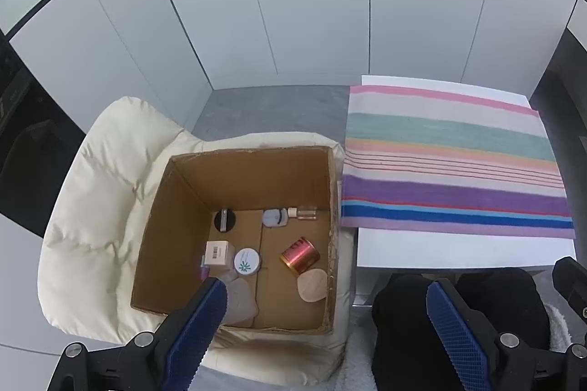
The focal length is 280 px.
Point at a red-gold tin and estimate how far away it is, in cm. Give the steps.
Pixel: (299, 256)
Opposite edges: (287, 268), (313, 245)
Span in the image = √((313 − 287)² + (268 − 245)²) = 35 px
True span ≈ 6.4 cm
Depth = focal length × true span / span in the image = 280 × 6.4 / 35 = 51.2 cm
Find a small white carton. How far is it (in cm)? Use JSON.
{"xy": [219, 253], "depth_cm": 53.4}
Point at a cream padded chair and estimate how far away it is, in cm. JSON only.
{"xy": [96, 218], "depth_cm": 40.4}
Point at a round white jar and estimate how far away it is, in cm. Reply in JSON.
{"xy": [247, 262], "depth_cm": 54.5}
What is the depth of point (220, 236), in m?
0.594
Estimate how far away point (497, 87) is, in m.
1.164
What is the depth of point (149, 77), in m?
0.937
